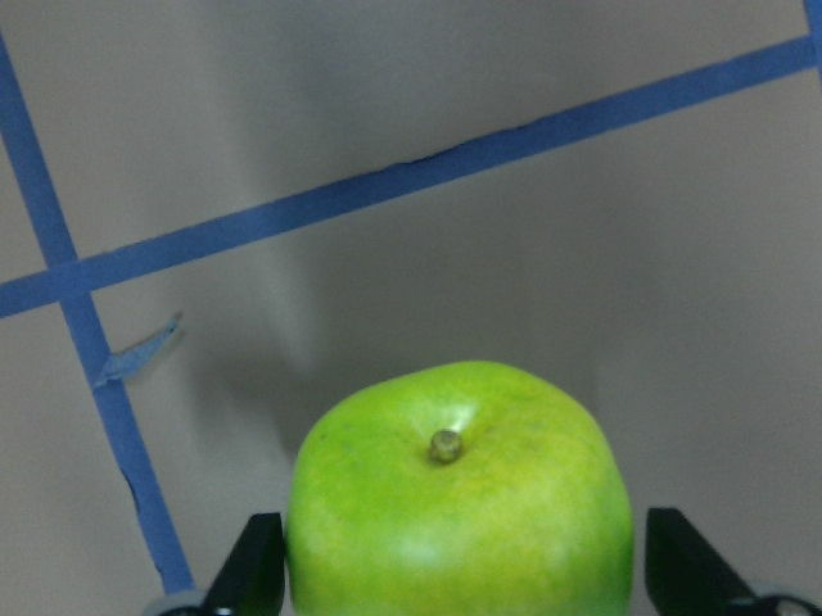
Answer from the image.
Q1. In gripper terms, how much left/right and up/down until the tool tip points at the green apple in inches? Leave out the unit. Count left and up as positive.
A1. 0.1, 1.0

Q2. Please tell me the depth of the green apple as seen from the camera. Give it in inches. Leave out the unit.
A2. 4.8

